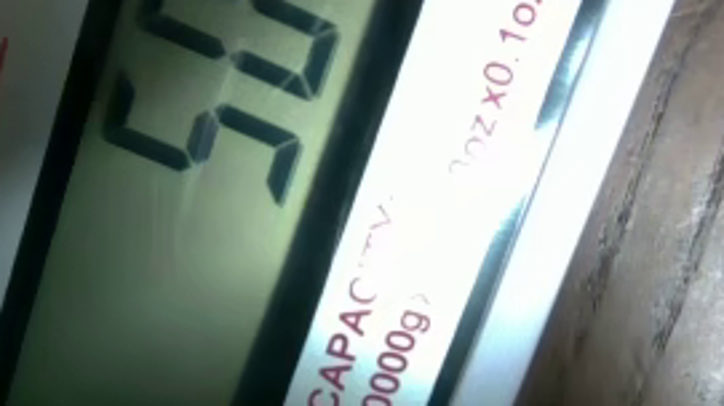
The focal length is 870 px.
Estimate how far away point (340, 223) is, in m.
0.074
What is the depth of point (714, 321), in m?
0.091
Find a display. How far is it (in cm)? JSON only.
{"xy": [220, 97], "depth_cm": 7.1}
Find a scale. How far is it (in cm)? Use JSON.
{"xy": [14, 332], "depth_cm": 7.3}
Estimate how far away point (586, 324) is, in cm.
9.0
